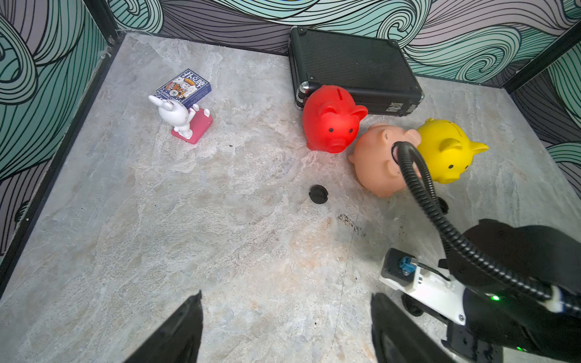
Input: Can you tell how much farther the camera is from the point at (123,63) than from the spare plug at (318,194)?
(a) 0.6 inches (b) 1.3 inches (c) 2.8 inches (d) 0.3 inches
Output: c
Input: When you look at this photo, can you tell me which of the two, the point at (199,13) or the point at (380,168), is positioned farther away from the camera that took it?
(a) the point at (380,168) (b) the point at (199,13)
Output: b
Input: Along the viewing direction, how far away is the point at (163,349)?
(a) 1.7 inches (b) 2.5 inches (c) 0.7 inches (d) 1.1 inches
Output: b
